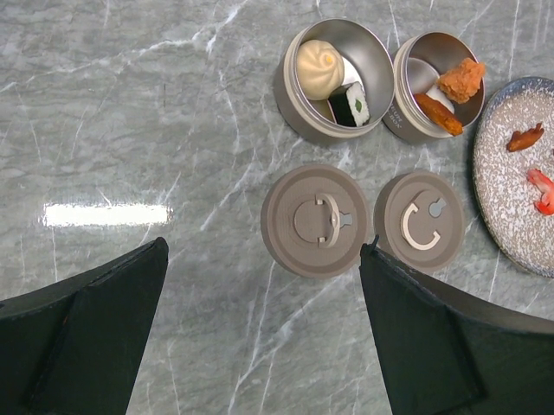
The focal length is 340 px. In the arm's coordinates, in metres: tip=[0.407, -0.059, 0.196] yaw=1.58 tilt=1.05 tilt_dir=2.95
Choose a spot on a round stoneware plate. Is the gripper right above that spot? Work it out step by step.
Round stoneware plate: pixel (522, 231)
Spot straight below the gripper: (206, 251)
Error right in the image ≈ 0.409 m
Error up in the image ≈ 0.033 m
Image right, in the arm's axes = (cos(yaw), sin(yaw)) = (cos(1.58), sin(1.58)) = (-0.009, 1.000)
Image up, in the arm's axes = (-sin(yaw), cos(yaw)) = (-1.000, -0.009)
Move = error right · image right + error up · image up = 0.409 · (-0.009, 1.000) + 0.033 · (-1.000, -0.009) = (-0.037, 0.409) m
New position = tip + move = (0.407, -0.059) + (-0.037, 0.409) = (0.370, 0.350) m
Distance to move = √((-0.037)² + 0.409²) = 0.411 m
Lined up (within 0.02 m)? 0.411 ≥ 0.02, so no
